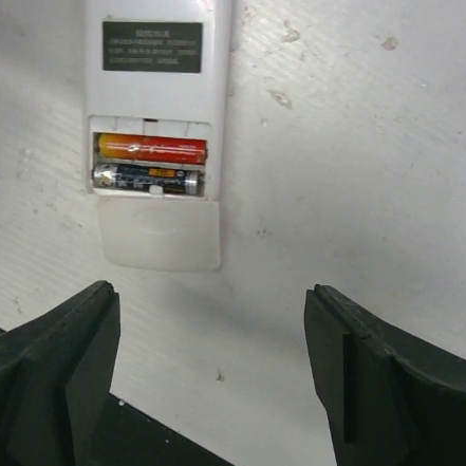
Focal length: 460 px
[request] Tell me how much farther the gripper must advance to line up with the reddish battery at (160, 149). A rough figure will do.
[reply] About 6 cm.
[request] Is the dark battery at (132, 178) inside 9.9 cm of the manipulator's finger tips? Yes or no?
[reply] Yes.
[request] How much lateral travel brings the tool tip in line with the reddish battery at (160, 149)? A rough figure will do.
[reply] Left: 2 cm.
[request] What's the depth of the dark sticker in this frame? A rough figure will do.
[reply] About 16 cm.
